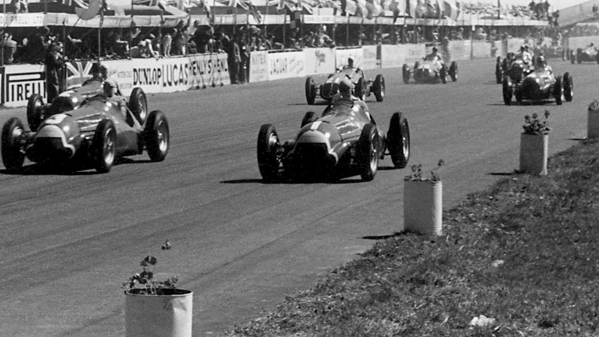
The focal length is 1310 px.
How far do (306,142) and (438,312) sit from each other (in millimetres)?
9058

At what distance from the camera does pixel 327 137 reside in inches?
745

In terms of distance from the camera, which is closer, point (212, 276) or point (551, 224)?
point (212, 276)

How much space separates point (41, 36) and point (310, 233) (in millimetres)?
24144

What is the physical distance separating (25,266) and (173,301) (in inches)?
195

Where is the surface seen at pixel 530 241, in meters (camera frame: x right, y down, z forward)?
(2.37, 0.75, 13.47)

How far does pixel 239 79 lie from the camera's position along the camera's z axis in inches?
1974

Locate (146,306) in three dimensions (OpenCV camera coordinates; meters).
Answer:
(-0.90, 0.81, 7.67)

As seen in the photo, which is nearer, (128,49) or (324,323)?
(324,323)

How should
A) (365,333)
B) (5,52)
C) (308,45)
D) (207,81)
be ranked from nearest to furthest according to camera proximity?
(365,333), (5,52), (207,81), (308,45)

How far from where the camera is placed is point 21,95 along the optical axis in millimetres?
35677

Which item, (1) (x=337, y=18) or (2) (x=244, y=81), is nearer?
(2) (x=244, y=81)

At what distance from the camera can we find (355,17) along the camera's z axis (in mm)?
69059

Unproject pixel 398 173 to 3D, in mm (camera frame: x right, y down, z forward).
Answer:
(1534, 74, 20377)

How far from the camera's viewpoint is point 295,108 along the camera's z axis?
36.5 m

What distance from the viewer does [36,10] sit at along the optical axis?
43.2 m

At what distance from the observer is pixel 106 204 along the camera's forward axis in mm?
16722

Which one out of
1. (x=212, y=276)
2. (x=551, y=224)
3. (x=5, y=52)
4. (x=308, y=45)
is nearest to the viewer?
(x=212, y=276)

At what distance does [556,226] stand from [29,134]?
954cm

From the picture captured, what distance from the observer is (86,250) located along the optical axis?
43.1 feet

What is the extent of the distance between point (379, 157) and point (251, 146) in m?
5.92

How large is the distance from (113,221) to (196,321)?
536cm

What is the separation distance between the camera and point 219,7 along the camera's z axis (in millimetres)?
53456
